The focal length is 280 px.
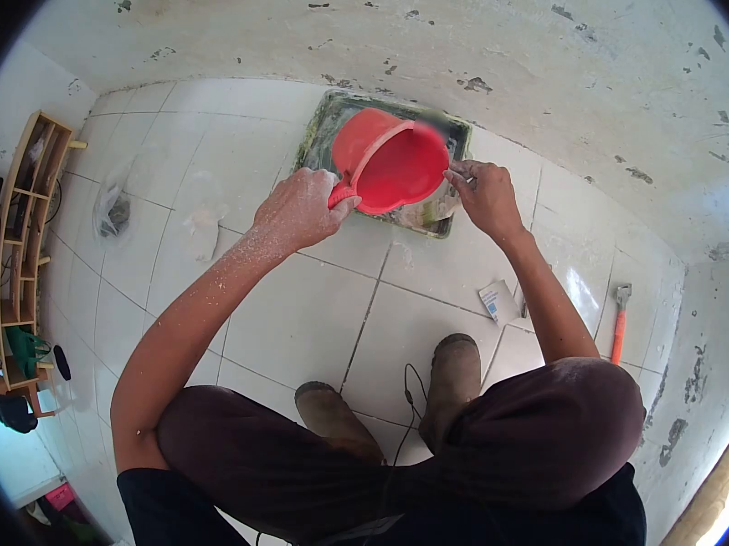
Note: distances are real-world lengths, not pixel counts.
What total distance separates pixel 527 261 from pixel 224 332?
0.64 metres

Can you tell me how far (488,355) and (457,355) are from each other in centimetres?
11.9

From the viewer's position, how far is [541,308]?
0.31m

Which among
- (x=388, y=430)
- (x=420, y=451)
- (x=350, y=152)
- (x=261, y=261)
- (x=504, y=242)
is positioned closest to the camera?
(x=261, y=261)

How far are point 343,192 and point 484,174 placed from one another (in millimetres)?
183

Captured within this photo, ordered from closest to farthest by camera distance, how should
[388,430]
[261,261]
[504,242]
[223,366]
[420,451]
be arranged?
[261,261], [504,242], [420,451], [388,430], [223,366]

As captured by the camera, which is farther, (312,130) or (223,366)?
(223,366)

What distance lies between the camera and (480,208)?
0.33 m

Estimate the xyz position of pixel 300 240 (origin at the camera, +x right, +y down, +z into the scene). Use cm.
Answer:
(-6.9, -3.5, 29.6)

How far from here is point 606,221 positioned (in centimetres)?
55.0

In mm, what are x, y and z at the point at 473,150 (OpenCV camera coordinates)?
(256, -294, 587)

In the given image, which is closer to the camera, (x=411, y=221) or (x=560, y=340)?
(x=560, y=340)

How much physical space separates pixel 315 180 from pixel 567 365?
0.31 meters

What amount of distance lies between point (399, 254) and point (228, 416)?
1.470 ft

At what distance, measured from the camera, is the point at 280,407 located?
1.920 ft

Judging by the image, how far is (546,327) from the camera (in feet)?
1.02

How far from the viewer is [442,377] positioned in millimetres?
505

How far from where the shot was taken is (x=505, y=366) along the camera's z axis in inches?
21.88

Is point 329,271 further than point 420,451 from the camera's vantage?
Yes

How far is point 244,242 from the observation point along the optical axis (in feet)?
0.90

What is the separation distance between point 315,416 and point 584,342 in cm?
50.2

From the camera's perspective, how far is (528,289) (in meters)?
0.32

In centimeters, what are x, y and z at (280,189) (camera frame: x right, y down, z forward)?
(-9.8, -9.7, 30.6)
